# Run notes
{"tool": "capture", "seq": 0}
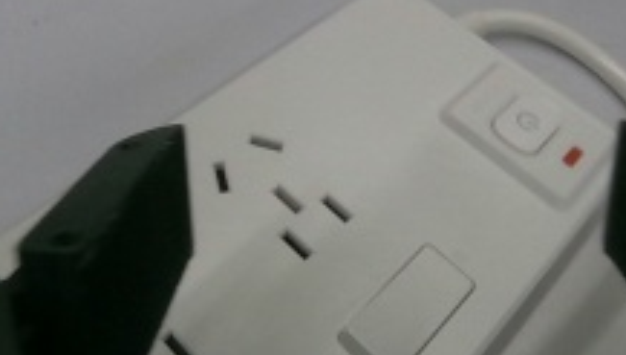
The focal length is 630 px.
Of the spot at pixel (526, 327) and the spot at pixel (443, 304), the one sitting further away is the spot at pixel (526, 327).
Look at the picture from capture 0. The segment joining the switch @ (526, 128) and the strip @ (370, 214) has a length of 4.7 centimeters.
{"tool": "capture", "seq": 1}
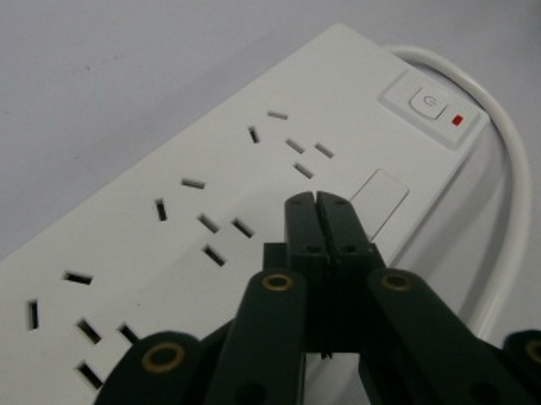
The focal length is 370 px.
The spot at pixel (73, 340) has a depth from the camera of 9.6 centimeters.
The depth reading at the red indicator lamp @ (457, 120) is 14.9 centimeters.
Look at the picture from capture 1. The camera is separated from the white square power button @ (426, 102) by 15.2 centimeters.
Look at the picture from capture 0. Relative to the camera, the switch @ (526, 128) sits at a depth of 15.4 centimeters.
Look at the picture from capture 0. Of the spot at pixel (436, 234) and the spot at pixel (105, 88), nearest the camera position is the spot at pixel (436, 234).
